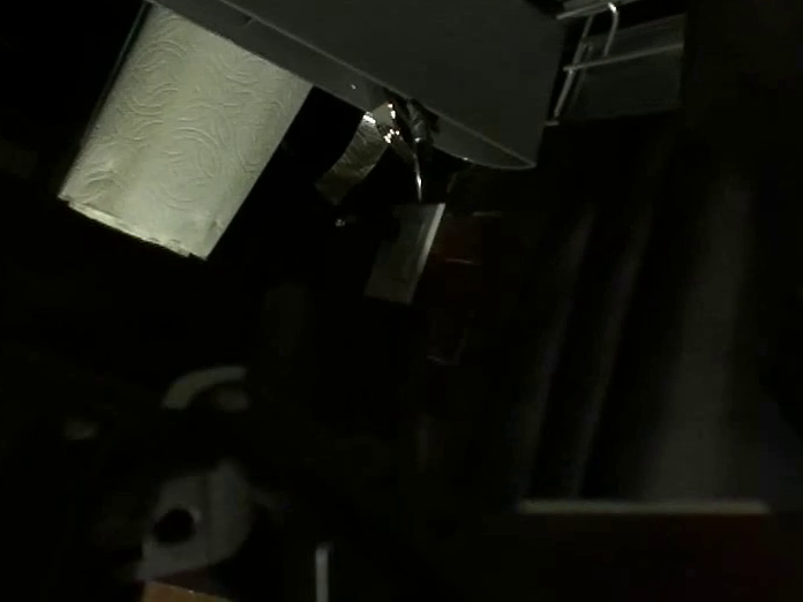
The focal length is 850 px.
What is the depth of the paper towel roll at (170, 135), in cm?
64.9
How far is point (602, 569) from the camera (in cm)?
8.2
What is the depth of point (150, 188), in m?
0.626
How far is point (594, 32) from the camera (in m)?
0.561
